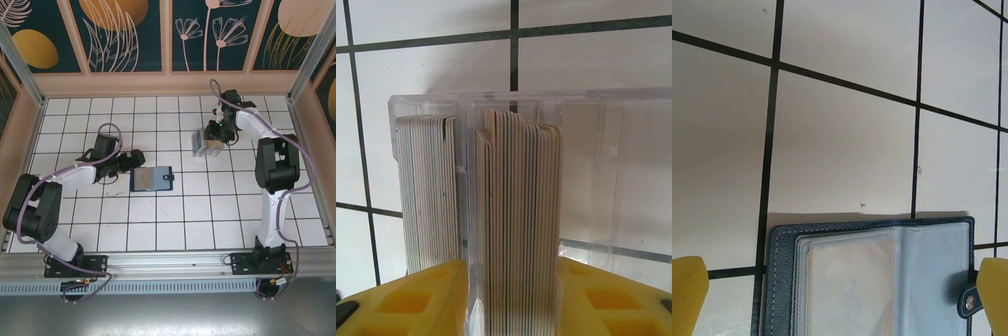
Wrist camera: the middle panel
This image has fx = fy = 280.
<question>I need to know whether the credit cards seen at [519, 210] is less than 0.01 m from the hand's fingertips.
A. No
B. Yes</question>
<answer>A</answer>
